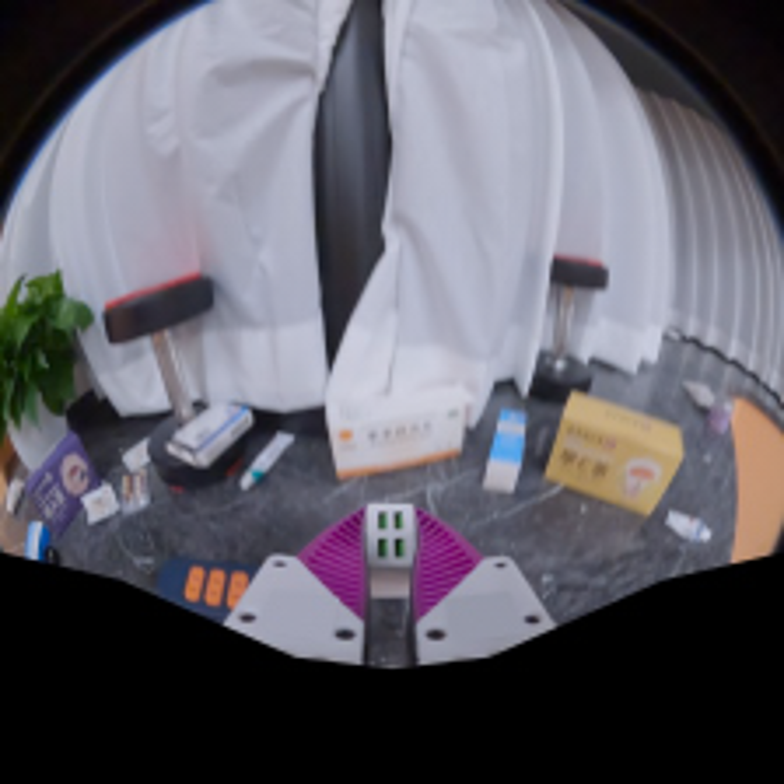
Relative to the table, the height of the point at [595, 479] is 2.9 cm.
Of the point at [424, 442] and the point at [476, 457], the point at [424, 442] is higher.
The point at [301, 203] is 32.6 cm above the table.
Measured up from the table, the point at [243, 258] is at 27.1 cm.
